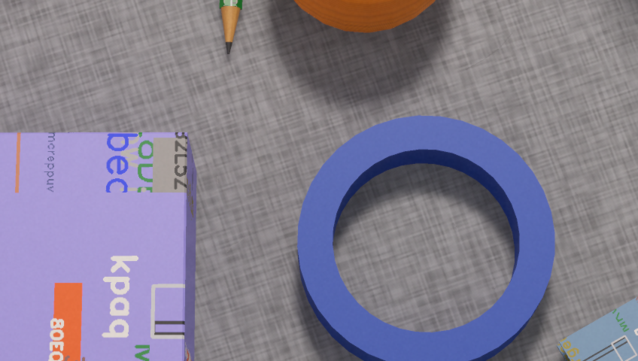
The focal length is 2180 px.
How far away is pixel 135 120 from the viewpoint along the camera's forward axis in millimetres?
919

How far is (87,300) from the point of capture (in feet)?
2.734

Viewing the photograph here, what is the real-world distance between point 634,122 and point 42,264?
10.21 inches

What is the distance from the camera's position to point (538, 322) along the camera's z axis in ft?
2.947

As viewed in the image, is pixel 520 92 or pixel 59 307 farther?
pixel 520 92

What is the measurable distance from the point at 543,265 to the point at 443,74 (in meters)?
0.098

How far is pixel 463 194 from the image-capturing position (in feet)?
2.989

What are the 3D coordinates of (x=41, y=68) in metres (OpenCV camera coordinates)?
(-0.118, -0.047, 0.924)

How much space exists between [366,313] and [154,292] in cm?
9.2

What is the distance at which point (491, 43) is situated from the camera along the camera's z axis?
92.6cm

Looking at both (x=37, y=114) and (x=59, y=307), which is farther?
(x=37, y=114)

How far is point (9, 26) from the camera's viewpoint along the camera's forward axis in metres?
0.929

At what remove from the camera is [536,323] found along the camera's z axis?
89.8cm

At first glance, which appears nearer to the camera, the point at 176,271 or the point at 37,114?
the point at 176,271

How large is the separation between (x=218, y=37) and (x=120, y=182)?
109 mm

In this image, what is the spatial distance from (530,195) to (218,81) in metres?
0.142

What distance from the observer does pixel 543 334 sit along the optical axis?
89.7 cm

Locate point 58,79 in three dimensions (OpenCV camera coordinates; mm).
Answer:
(-111, -43, 923)

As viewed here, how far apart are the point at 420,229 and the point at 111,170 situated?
14.0cm

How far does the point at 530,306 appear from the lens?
0.875 meters

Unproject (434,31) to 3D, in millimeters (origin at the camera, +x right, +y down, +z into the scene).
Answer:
(49, -64, 928)
